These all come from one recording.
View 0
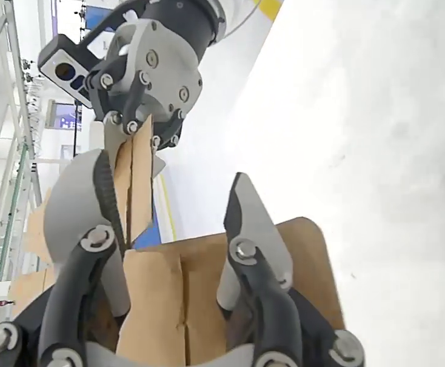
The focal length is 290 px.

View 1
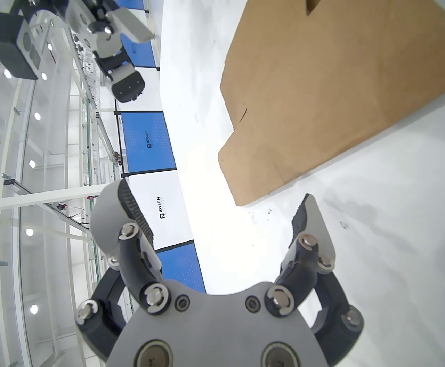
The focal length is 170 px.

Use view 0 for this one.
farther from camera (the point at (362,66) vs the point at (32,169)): The point at (32,169).
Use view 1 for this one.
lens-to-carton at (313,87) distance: 10.7 cm.
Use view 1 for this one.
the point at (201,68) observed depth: 28.3 cm.
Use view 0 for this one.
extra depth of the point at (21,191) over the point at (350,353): 576.3 cm.
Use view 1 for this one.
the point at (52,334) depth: 407.3 cm.
